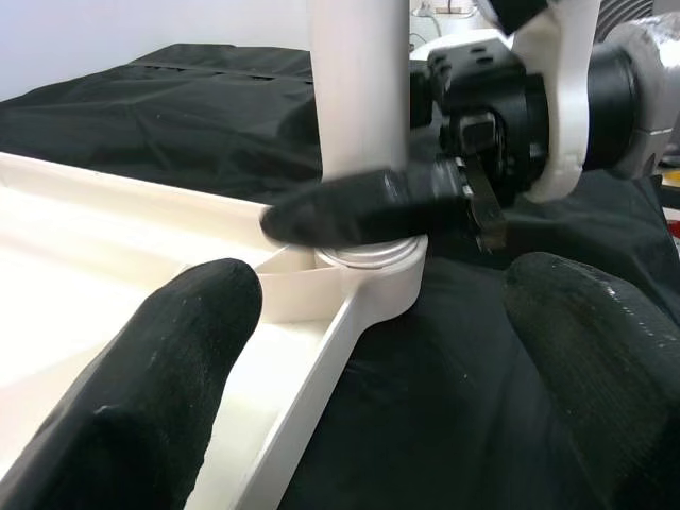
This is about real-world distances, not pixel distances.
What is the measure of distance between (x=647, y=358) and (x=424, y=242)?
4.99 inches

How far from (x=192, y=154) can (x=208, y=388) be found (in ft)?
0.909

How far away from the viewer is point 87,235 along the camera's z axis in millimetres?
237

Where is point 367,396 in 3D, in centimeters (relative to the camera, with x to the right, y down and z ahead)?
(0.9, 5.7, 17.0)

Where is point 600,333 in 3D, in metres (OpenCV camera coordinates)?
(0.041, 0.013, 0.068)

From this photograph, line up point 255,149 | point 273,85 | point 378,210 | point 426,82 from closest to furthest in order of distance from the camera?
point 378,210
point 426,82
point 255,149
point 273,85

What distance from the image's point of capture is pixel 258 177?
297 mm

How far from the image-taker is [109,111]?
0.367 metres

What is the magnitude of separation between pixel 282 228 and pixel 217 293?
0.099m

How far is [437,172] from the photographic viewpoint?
15.4 centimetres

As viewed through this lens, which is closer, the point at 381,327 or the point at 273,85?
the point at 381,327

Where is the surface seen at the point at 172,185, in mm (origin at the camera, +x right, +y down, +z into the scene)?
(-116, -45, 290)

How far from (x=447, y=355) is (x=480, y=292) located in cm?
4.2

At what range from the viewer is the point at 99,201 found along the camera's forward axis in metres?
0.251

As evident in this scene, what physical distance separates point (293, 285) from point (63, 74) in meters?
0.442

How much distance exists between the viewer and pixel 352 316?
17.3 cm

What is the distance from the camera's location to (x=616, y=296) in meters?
0.071

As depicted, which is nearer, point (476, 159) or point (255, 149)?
point (476, 159)

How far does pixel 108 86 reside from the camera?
1.402ft

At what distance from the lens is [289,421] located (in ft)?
0.433

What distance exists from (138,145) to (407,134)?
9.22 inches

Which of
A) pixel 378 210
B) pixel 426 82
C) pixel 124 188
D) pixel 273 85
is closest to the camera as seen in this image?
pixel 378 210

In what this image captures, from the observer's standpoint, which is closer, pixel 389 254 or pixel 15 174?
pixel 389 254
